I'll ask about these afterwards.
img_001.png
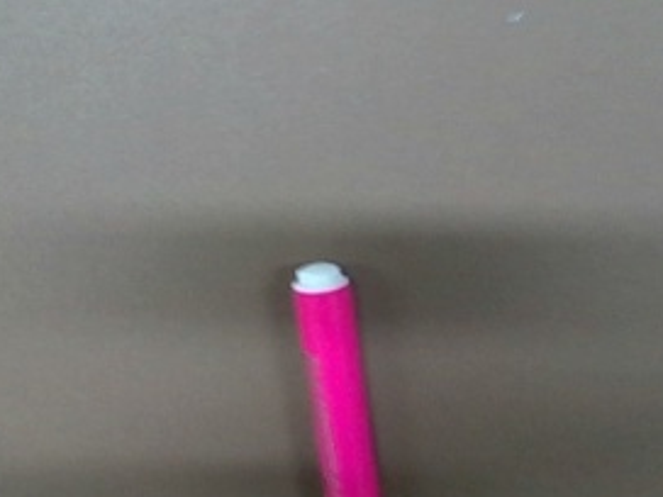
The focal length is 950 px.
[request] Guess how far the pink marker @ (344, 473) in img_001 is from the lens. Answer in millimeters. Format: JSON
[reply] {"result_mm": 276}
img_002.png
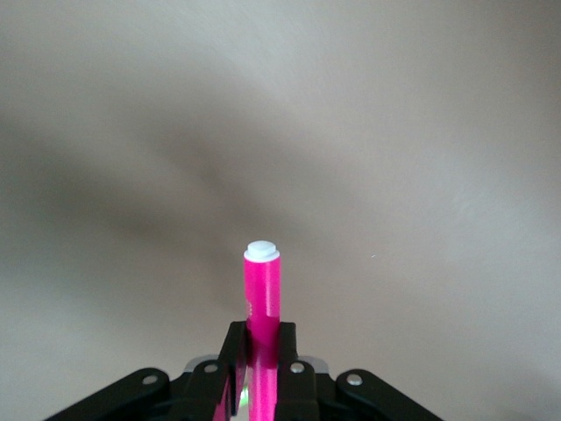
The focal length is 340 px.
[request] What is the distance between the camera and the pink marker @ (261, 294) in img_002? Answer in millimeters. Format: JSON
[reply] {"result_mm": 140}
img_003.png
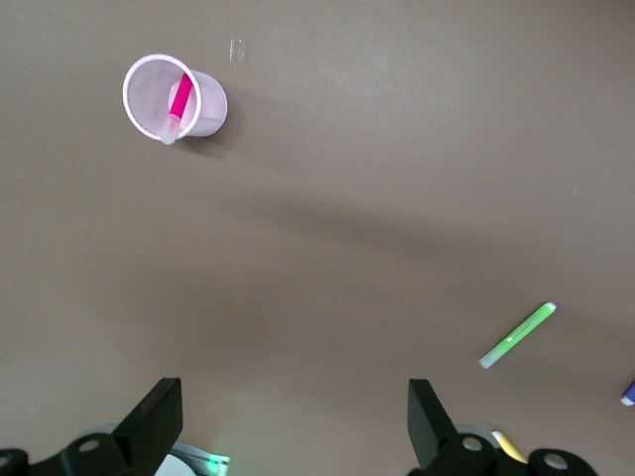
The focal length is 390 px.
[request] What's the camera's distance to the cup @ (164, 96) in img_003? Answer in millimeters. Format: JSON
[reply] {"result_mm": 506}
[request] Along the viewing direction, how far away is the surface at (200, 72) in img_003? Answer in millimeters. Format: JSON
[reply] {"result_mm": 478}
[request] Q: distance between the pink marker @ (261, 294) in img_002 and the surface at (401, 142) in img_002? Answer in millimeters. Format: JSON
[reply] {"result_mm": 214}
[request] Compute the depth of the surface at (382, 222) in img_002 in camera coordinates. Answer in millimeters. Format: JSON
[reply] {"result_mm": 327}
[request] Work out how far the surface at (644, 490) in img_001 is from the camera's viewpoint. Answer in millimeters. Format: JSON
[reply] {"result_mm": 292}
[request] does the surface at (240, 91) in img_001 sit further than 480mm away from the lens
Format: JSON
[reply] {"result": false}
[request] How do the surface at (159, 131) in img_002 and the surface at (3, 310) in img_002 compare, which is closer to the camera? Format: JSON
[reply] {"result": "surface at (159, 131) in img_002"}
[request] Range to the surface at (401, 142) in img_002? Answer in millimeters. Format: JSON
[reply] {"result_mm": 296}
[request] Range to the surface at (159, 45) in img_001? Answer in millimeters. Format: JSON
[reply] {"result_mm": 262}
